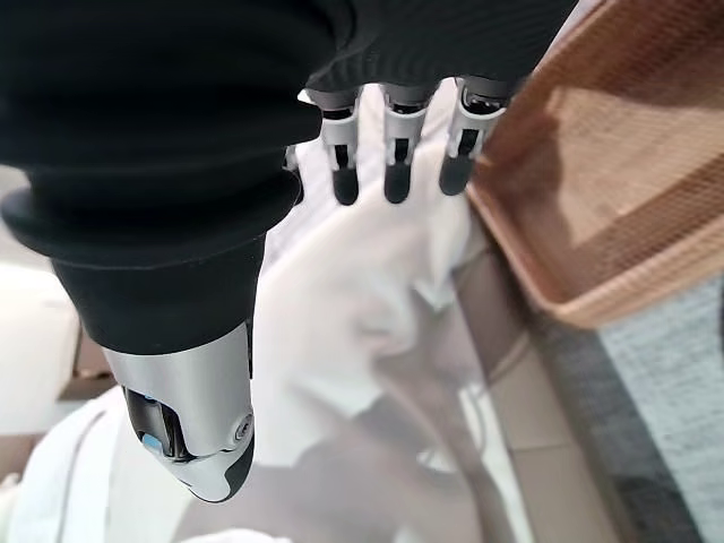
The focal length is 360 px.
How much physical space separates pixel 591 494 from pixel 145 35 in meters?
0.440

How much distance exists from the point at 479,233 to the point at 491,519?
32.9cm

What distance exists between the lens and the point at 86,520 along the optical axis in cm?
55.5

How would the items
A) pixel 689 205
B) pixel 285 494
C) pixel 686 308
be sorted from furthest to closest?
1. pixel 686 308
2. pixel 689 205
3. pixel 285 494

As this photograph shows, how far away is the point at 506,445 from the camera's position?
1.225 ft

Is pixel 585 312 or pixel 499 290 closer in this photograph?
pixel 585 312

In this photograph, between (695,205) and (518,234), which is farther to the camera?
(518,234)

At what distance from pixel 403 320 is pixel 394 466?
0.501 ft

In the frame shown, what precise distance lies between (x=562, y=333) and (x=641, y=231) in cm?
20.8

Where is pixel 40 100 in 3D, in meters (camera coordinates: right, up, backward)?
(-0.039, 0.024, -0.044)

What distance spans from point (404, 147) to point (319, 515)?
30.5 cm

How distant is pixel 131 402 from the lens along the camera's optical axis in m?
0.074

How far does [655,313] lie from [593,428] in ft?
0.602

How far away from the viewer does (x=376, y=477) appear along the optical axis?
0.325 meters

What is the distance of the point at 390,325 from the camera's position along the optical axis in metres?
0.403

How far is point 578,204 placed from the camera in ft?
1.565

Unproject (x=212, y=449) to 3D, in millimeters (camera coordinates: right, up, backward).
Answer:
(-30, -36, -80)

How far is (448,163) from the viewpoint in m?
0.155

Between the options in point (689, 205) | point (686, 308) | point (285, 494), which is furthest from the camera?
point (686, 308)

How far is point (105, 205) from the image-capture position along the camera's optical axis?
5.1cm

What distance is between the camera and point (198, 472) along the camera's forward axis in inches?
3.22

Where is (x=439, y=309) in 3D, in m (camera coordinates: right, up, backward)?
(0.117, -0.025, -0.452)
